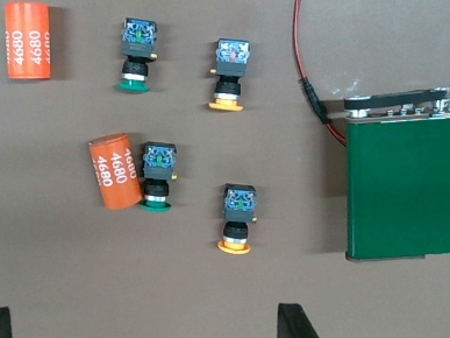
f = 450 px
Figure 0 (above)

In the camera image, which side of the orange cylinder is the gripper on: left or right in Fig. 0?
right
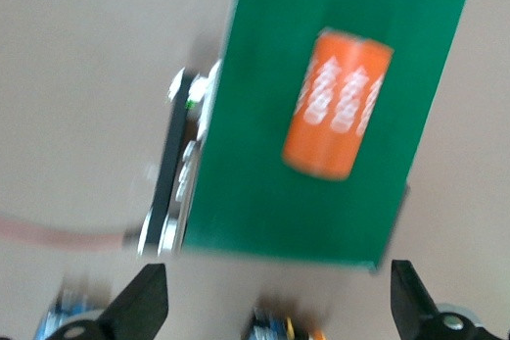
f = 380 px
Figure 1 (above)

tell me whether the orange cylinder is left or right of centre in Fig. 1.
right
